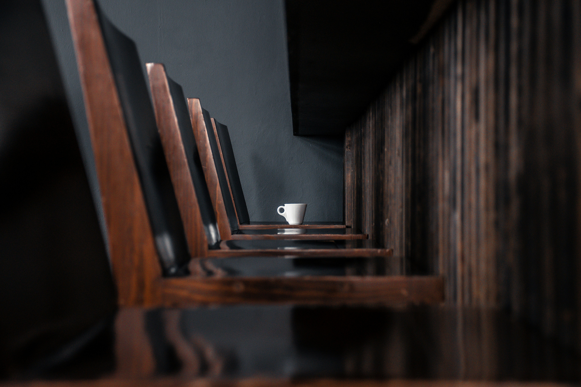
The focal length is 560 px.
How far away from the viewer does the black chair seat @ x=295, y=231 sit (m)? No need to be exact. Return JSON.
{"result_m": 1.54}
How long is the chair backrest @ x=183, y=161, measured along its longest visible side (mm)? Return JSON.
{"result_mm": 404}
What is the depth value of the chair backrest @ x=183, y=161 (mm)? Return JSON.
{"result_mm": 1140}
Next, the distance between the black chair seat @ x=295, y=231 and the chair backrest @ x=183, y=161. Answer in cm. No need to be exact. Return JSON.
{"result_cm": 49}
